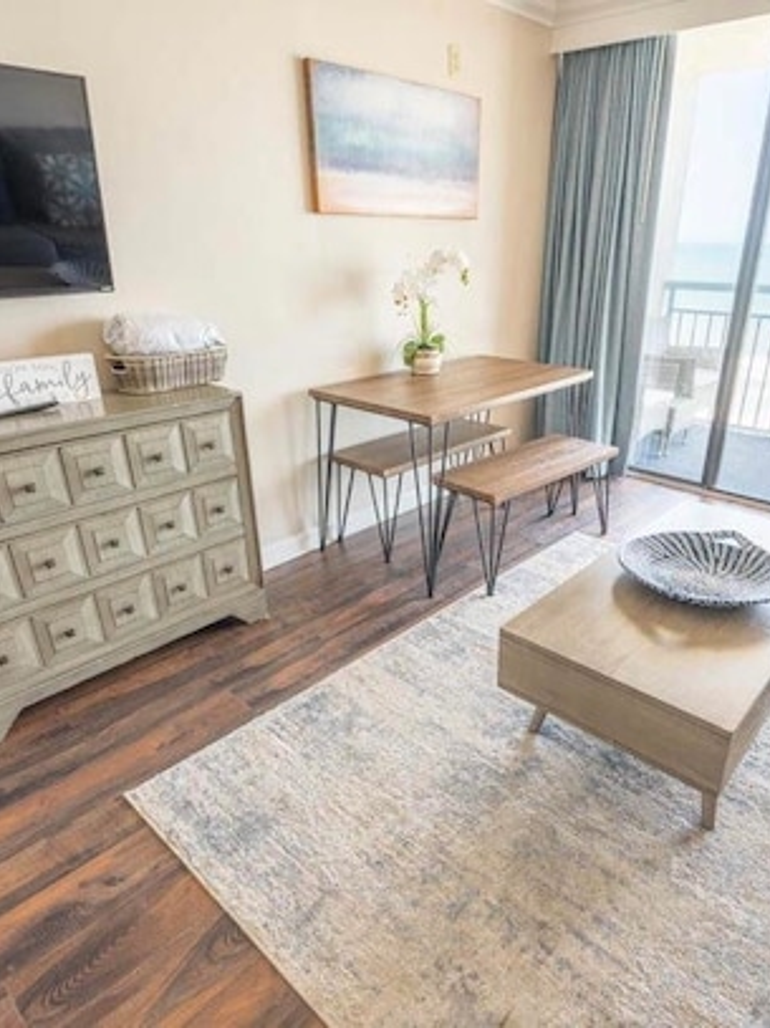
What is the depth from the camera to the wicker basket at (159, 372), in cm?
197.9
